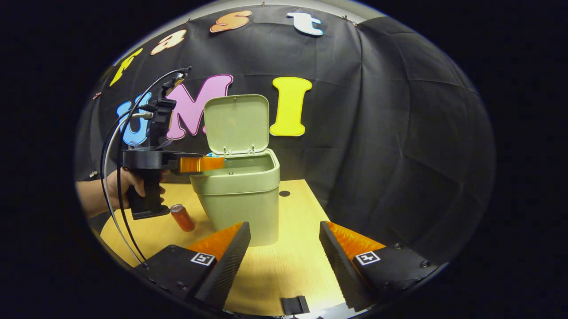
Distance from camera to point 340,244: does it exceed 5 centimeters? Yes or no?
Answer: yes
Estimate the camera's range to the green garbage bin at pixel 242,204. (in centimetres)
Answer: 29.2 centimeters
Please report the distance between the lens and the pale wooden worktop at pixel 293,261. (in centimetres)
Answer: 32.1 centimeters
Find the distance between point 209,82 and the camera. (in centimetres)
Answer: 43.7 centimeters
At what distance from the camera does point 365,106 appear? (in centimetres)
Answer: 53.2 centimeters
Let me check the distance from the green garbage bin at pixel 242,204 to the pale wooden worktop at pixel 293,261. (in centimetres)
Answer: 25.4 centimeters
